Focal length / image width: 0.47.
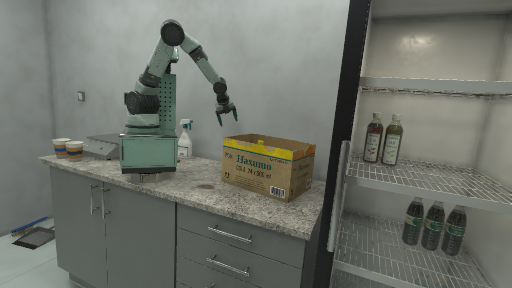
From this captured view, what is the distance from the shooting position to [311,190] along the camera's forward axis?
128.7 centimetres

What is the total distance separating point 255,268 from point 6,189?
243.0 cm

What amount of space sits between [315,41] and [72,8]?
208.4 cm

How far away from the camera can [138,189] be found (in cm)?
118.5

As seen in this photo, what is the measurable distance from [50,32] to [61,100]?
23.89 inches

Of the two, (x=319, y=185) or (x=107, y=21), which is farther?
(x=107, y=21)

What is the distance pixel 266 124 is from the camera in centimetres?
154.2

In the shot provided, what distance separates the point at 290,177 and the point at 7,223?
2.642 m

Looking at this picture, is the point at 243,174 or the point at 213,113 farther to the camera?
the point at 213,113

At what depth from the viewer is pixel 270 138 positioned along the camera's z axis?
4.679 ft

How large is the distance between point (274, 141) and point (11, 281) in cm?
202.6

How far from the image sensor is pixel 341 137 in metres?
0.752

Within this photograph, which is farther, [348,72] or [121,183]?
[121,183]

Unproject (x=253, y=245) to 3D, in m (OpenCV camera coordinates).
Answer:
(-0.010, 0.413, 1.015)

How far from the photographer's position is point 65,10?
2131mm

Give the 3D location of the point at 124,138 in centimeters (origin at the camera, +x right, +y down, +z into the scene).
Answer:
(-60.2, -2.5, 114.2)

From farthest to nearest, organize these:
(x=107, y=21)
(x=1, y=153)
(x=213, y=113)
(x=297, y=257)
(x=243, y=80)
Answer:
(x=1, y=153), (x=107, y=21), (x=213, y=113), (x=243, y=80), (x=297, y=257)

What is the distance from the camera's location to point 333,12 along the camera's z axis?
4.274 ft

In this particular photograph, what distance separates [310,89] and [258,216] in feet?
2.600

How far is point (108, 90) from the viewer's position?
81.05 inches

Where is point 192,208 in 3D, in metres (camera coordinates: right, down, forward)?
(-0.284, 0.289, 1.117)

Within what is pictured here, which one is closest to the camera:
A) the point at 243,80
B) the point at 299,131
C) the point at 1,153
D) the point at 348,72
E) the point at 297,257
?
the point at 348,72

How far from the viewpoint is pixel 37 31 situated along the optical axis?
7.199ft
